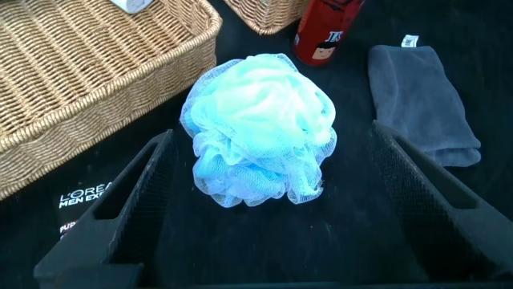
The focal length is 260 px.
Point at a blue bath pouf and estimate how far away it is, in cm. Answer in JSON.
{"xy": [260, 128], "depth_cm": 19.6}
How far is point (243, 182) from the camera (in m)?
0.216
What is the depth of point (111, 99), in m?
0.235
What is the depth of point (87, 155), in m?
0.262
